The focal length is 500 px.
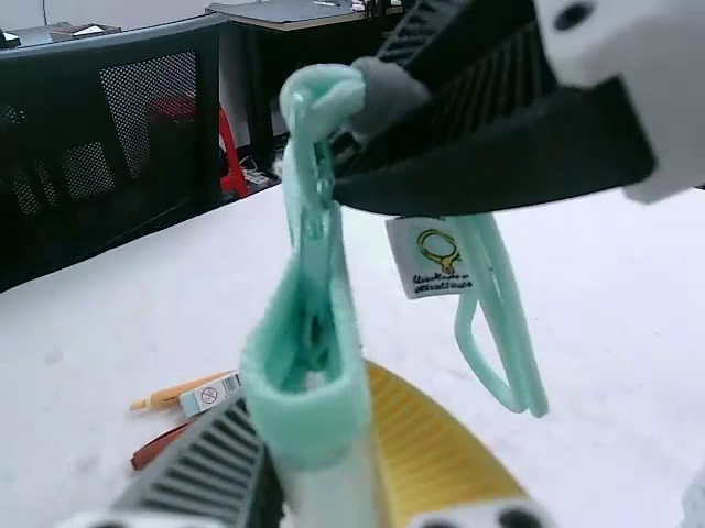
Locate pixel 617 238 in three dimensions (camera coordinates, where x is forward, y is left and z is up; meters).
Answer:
(0.463, -0.246, 0.026)

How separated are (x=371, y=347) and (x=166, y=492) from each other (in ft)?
0.869

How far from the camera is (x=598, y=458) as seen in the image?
0.286m

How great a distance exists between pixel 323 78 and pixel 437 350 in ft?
0.933

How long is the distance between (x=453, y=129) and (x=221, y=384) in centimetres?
28.4

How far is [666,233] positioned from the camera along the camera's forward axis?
46.5 centimetres

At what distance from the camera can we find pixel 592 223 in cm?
48.4

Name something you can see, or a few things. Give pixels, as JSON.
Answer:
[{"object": "small label", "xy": [435, 259]}]

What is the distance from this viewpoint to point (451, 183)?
0.299ft

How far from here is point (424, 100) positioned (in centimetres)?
10.3

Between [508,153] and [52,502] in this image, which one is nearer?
[508,153]

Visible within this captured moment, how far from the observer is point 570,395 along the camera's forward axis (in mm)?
322

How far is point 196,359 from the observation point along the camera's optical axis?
0.367 metres

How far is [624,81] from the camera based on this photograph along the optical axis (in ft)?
0.211

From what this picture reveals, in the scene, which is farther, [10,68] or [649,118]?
[10,68]

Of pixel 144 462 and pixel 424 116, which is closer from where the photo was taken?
pixel 424 116

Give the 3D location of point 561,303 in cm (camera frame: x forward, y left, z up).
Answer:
(39.4, -16.5, -2.9)

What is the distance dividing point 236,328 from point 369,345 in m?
0.107
